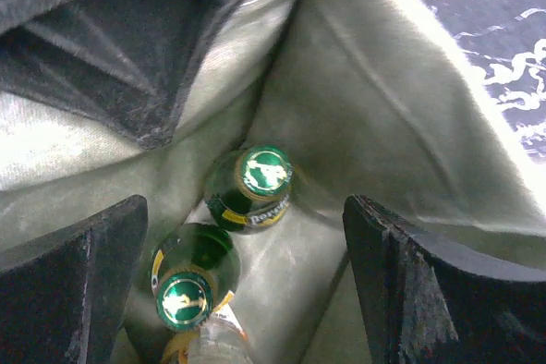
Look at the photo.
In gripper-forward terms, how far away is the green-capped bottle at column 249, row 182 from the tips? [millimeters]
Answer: roughly 19 millimeters
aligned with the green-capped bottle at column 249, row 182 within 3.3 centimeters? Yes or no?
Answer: yes
